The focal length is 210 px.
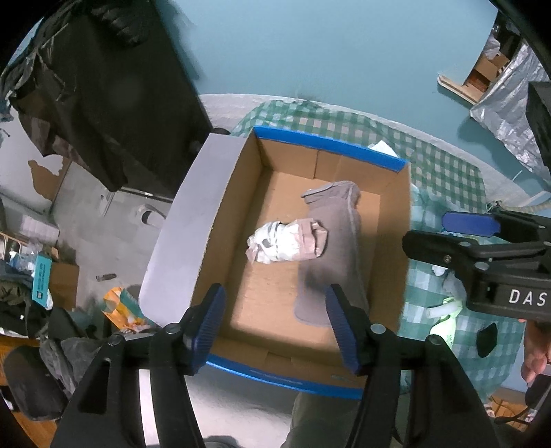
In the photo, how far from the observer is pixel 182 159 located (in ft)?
3.005

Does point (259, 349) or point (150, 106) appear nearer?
point (259, 349)

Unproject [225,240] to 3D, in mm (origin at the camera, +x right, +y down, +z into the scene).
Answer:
(-66, 11, 279)

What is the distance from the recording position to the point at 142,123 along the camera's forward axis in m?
0.582

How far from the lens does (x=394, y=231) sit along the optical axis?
255mm

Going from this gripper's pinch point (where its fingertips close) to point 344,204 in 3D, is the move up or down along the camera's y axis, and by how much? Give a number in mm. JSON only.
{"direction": "up", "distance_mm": 73}

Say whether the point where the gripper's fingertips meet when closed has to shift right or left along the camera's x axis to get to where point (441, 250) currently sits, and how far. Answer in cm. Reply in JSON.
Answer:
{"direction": "right", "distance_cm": 9.1}

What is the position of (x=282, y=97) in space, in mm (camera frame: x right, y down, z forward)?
(35, -590, 793)

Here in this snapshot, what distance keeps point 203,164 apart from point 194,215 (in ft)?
0.354

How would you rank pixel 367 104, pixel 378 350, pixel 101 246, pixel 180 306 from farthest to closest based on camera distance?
1. pixel 101 246
2. pixel 367 104
3. pixel 180 306
4. pixel 378 350

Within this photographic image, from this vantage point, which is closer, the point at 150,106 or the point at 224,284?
the point at 224,284

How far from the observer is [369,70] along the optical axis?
1.745 feet

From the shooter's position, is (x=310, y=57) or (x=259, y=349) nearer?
(x=259, y=349)

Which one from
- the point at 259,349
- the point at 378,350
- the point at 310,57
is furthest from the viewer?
the point at 310,57

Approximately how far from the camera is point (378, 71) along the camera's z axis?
0.521 meters

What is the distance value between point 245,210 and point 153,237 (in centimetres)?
104.6

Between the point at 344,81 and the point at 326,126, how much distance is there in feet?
0.718

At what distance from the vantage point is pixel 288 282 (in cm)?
31.5

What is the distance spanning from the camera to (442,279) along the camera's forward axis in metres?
0.292

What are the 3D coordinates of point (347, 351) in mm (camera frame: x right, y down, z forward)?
(31, 51, 75)

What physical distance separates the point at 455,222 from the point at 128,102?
840 mm

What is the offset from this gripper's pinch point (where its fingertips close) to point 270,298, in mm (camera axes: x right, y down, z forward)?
(-6, 66, 180)

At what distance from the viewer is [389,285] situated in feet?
0.763

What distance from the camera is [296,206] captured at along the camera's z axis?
348 mm

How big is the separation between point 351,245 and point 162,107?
2.733ft

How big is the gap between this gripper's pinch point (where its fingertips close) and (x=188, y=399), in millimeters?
90

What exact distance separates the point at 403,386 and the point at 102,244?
1732 millimetres
